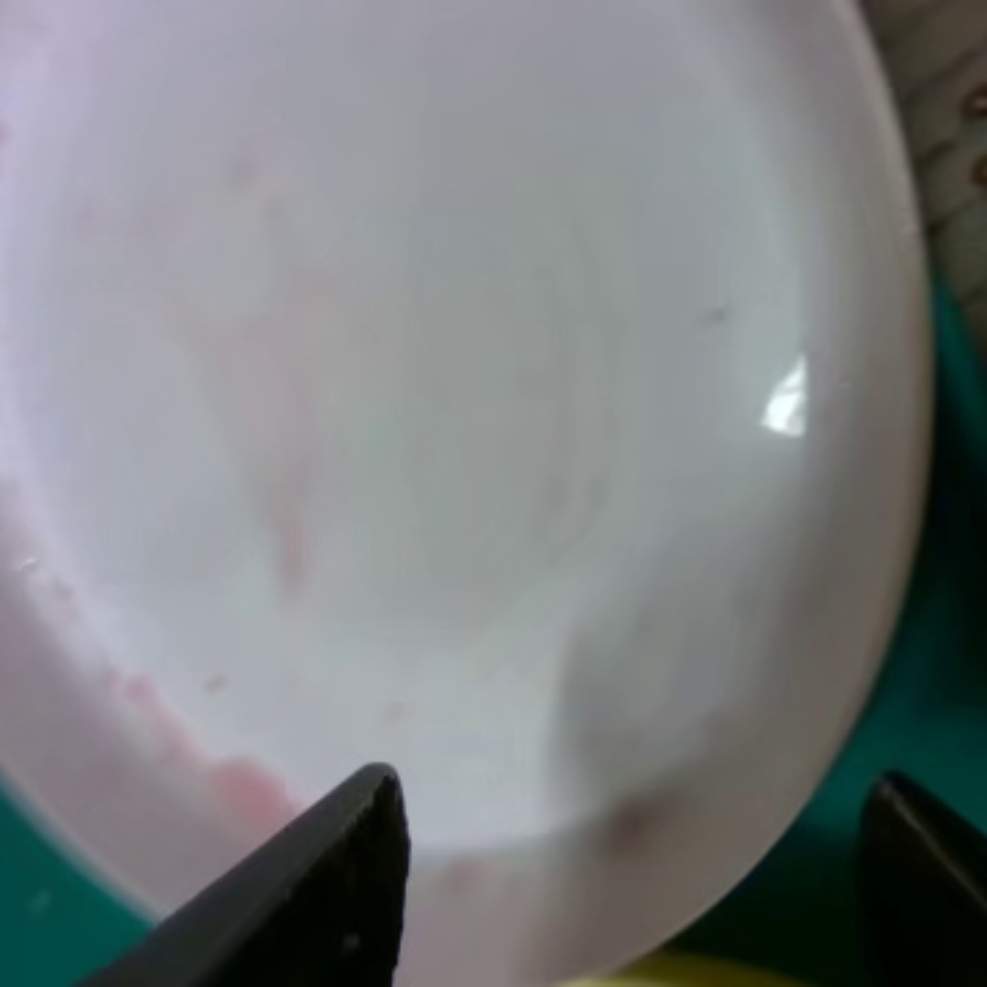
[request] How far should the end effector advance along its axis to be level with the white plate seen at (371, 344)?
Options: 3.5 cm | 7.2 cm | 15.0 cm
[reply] 7.2 cm
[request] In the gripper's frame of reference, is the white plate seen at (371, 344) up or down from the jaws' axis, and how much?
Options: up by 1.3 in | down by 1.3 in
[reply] up by 1.3 in
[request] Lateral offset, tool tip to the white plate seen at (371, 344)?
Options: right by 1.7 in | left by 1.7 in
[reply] left by 1.7 in
